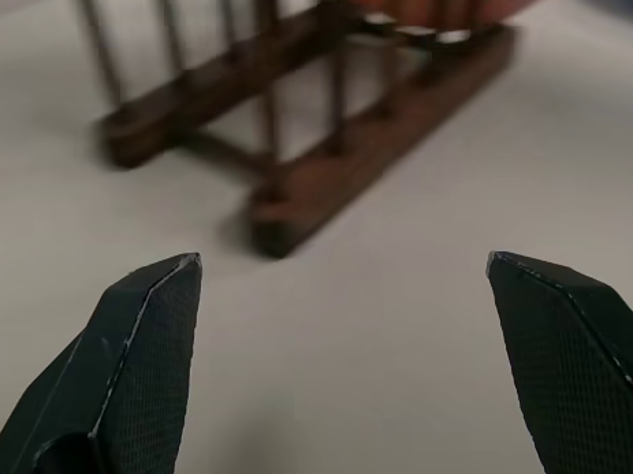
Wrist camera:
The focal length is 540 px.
z offset the point at <231, 58> from the point at <272, 160> = 7.8 centimetres
sensor-to-point at <609, 365> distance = 6.6 centimetres
the point at <155, 144> z-depth = 25.3 centimetres
sensor-to-point at <587, 284> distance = 7.9 centimetres
the point at <219, 257> z distance from camera = 21.3 centimetres
distance from camera to the point at <626, 418> = 6.3 centimetres
Distance (the point at <587, 284>, the point at <272, 160>) = 14.7 centimetres
